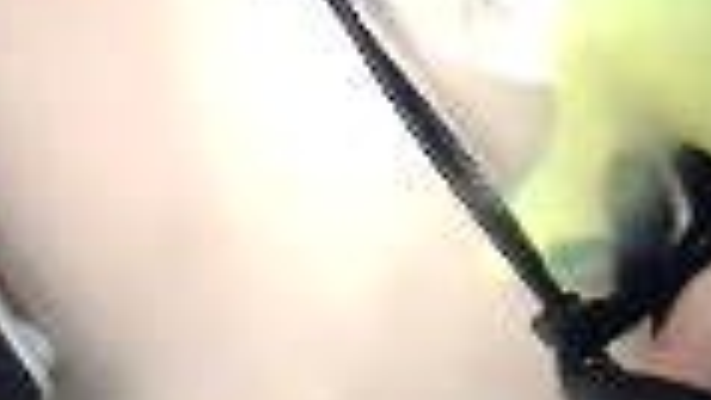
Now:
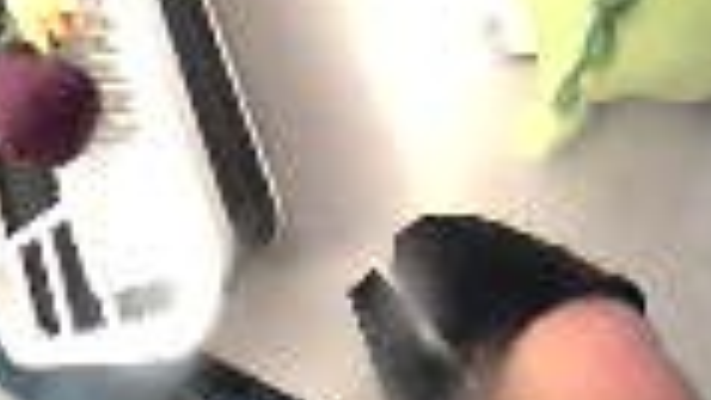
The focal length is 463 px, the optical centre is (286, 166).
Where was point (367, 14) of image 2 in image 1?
[20, 173]
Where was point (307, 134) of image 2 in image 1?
[36, 291]
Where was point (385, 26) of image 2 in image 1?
[34, 180]
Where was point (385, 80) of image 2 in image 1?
[54, 229]
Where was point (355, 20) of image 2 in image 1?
[17, 181]
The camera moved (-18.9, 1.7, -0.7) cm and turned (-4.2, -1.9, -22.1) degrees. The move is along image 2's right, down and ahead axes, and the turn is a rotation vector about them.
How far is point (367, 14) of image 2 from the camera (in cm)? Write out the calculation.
Same point in image 1: (20, 173)
Lens distortion: too large to triangulate
Estimated depth: about 27.0 cm
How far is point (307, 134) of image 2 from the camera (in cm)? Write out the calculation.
Same point in image 1: (36, 291)
Lens distortion: too large to triangulate
Estimated depth: about 30.0 cm
